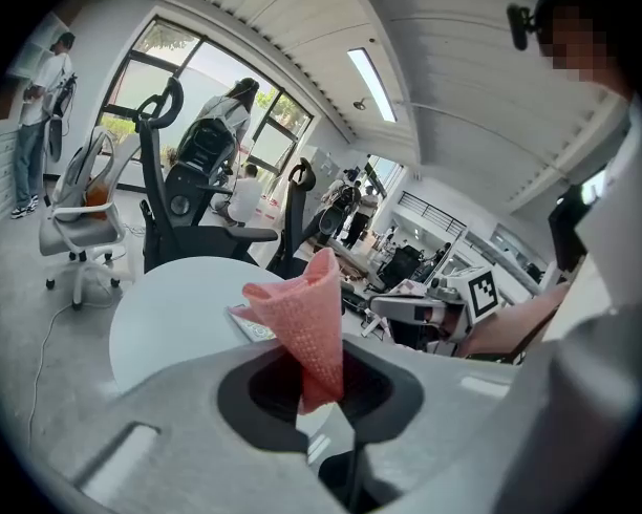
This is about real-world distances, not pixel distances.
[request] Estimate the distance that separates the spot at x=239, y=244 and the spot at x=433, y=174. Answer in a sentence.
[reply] A straight line from the spot at x=239, y=244 to the spot at x=433, y=174 would be 3.331m long.
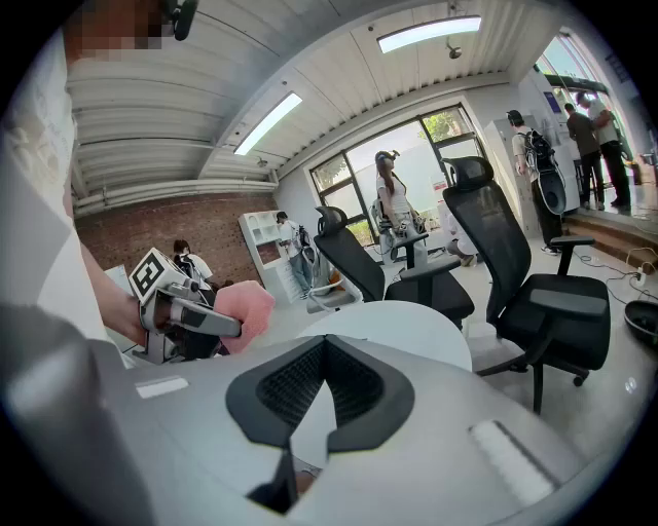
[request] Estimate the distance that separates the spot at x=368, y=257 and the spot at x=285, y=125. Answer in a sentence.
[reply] A straight line from the spot at x=368, y=257 to the spot at x=285, y=125 would be 2.571m long.
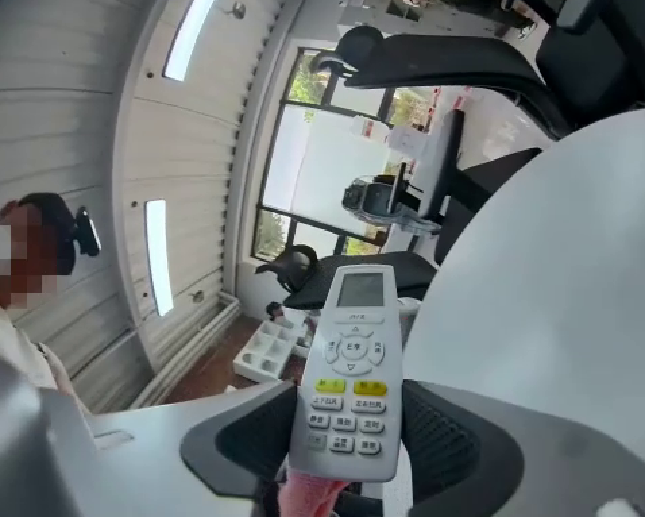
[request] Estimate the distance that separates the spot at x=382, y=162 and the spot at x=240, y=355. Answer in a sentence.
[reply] A straight line from the spot at x=382, y=162 to the spot at x=240, y=355 would be 3.445m long.
